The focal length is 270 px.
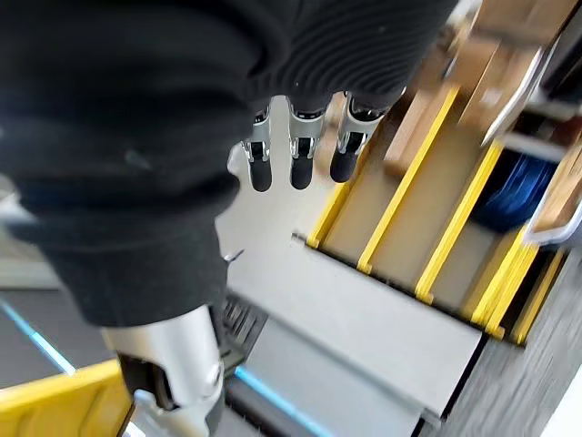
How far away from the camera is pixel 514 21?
1.090m

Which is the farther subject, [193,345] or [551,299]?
[551,299]

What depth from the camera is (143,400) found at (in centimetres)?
7.8

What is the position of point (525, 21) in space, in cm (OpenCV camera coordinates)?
(98.6, -85.0, 106.4)

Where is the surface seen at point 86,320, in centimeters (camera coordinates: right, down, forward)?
(-4.7, 2.2, 6.6)

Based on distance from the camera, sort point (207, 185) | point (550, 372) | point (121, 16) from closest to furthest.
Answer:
point (121, 16)
point (207, 185)
point (550, 372)

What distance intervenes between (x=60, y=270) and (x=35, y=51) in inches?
1.71

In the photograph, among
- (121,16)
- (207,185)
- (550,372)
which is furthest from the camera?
(550,372)

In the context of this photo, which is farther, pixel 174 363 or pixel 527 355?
pixel 527 355

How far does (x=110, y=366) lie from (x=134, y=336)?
0.829 meters

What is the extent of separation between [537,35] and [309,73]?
1.655 m

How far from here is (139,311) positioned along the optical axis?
2.60 inches

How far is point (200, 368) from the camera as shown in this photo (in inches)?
3.09

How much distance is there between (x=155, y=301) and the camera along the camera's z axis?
0.066 meters

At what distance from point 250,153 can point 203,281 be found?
0.098m

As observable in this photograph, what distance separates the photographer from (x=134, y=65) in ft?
0.134

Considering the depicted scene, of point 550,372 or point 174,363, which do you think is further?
point 550,372

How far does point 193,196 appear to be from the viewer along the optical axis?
60 mm

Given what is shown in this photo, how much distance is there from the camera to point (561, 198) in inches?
41.14

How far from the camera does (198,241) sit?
6.6 centimetres

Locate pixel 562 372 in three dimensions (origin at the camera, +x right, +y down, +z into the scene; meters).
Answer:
(1.125, 0.566, 1.061)

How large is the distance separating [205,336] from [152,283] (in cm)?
2.2
